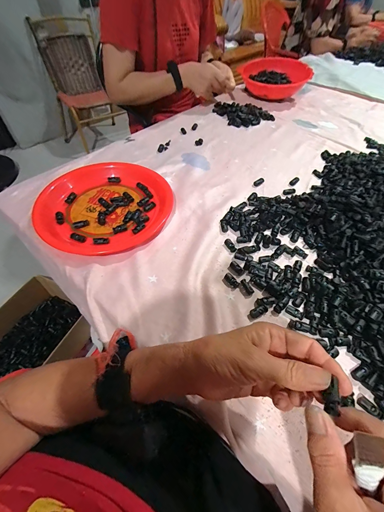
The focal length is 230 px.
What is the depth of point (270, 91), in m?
0.80
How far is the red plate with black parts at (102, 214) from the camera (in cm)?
47.9
